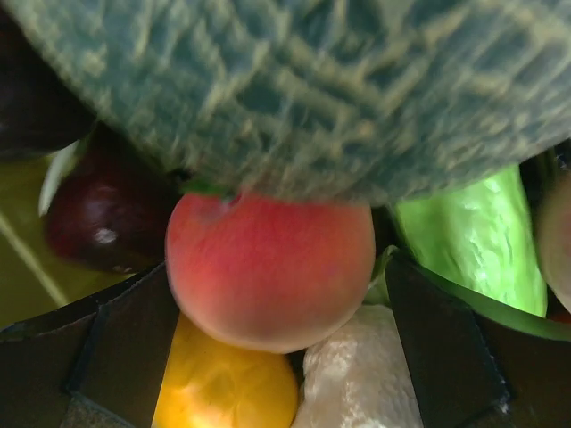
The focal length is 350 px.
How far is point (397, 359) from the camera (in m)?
0.125
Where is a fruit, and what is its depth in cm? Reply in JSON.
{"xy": [268, 274], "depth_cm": 9.7}
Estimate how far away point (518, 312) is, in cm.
8.5
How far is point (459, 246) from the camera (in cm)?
11.3
